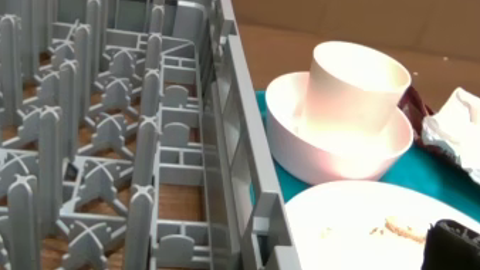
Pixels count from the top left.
3D dist the teal tray at pixel (418,172) to the white cup at pixel (361,107)	11.2 cm
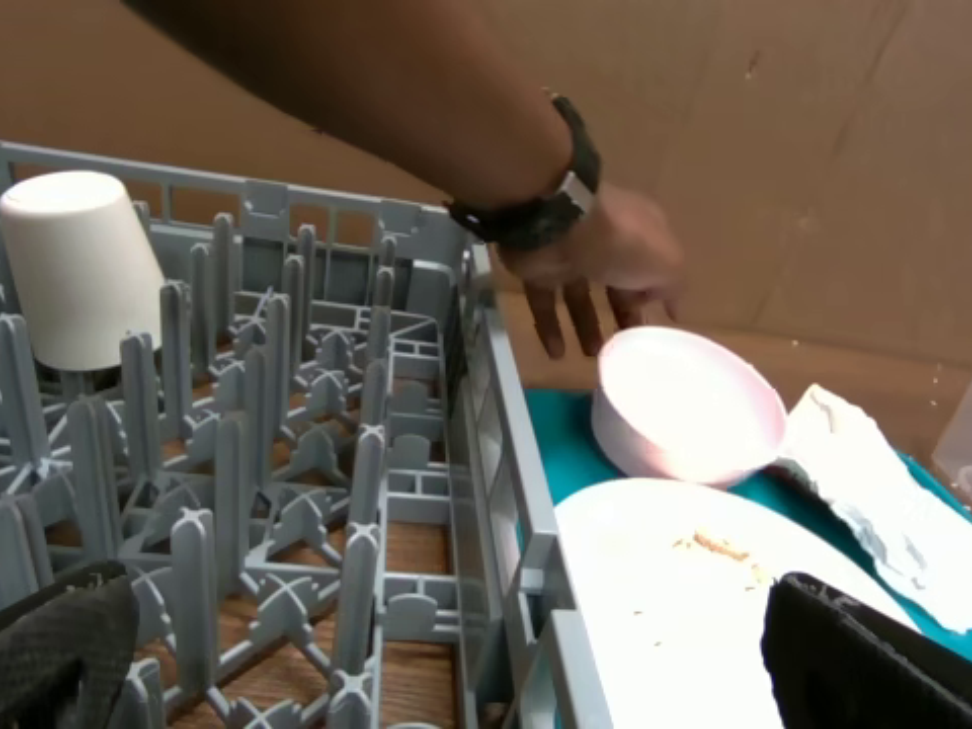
3D dist the white cup at pixel (84,266) to the bowl at pixel (697,397)	33.5 cm
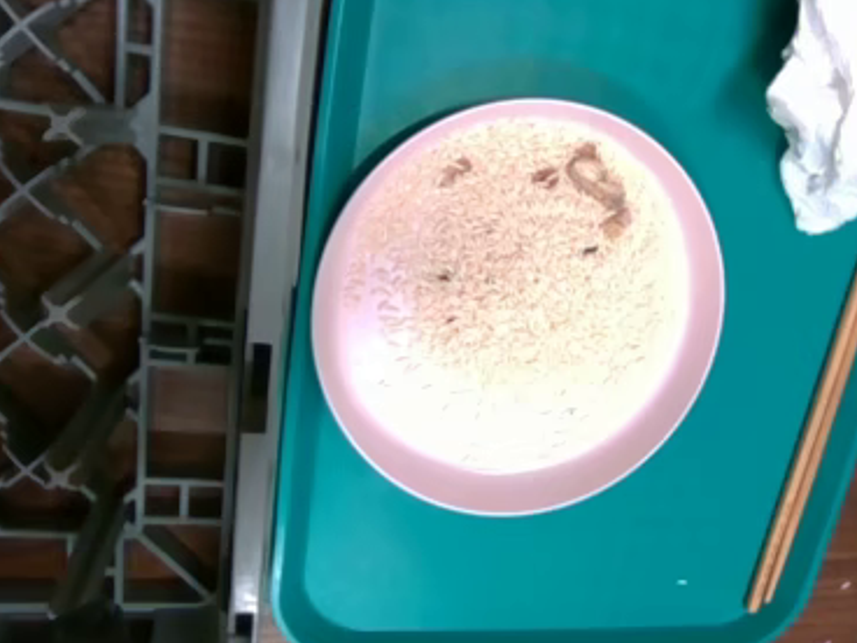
3D dist the teal plastic serving tray at pixel (420,585) to the small pale round bowl at pixel (539,490)	7.9 cm
